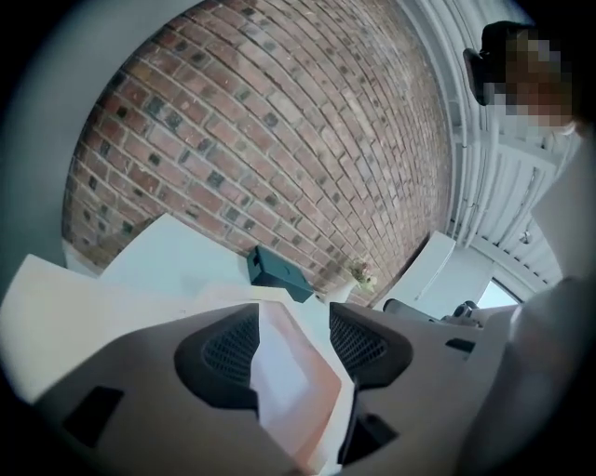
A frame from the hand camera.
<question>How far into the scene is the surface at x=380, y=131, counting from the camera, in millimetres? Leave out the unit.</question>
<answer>499</answer>
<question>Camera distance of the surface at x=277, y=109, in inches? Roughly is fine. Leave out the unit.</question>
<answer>13</answer>
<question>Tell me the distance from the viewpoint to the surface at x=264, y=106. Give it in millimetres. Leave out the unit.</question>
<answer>318</answer>
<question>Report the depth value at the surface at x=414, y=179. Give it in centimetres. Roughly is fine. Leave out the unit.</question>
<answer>77</answer>
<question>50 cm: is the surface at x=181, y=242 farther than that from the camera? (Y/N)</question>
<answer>N</answer>
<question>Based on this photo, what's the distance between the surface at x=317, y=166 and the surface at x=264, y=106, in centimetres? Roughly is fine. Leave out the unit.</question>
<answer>26</answer>
